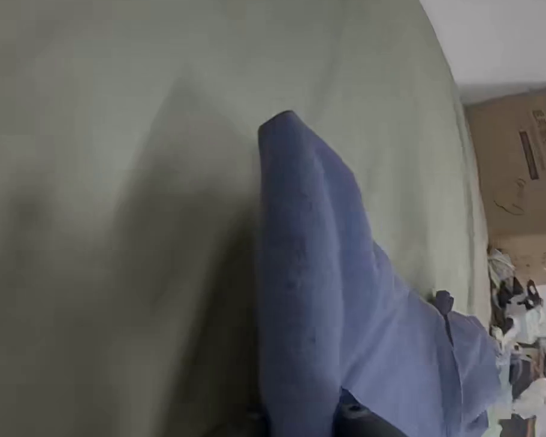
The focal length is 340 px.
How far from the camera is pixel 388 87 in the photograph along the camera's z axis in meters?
0.319

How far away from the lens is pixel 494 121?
107.3cm

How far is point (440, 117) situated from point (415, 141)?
10.36 inches

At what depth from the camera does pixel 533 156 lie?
3.030ft

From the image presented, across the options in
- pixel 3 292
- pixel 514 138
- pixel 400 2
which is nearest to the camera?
pixel 3 292

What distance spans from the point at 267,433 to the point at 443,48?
4.104 ft

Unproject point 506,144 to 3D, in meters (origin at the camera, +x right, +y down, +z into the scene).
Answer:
(0.818, -0.283, 1.006)

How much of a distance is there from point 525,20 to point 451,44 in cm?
27.7

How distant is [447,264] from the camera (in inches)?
15.61

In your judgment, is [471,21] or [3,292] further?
[471,21]

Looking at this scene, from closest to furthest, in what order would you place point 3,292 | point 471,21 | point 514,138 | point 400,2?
point 3,292, point 400,2, point 471,21, point 514,138

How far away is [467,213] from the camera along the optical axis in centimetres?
59.9

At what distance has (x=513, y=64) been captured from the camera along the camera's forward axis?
942 mm

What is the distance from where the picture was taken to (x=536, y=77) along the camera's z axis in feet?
3.111

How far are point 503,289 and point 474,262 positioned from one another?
0.462 metres

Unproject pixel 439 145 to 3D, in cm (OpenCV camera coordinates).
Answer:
(25.5, -11.8, 48.0)

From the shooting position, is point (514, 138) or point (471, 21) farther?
point (514, 138)

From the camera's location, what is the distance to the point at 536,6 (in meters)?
0.712

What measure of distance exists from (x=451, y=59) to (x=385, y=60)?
93.6cm

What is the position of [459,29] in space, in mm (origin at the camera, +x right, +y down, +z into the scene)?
(587, -635, 896)

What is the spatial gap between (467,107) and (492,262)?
664 mm

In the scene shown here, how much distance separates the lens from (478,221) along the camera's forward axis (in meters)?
0.792
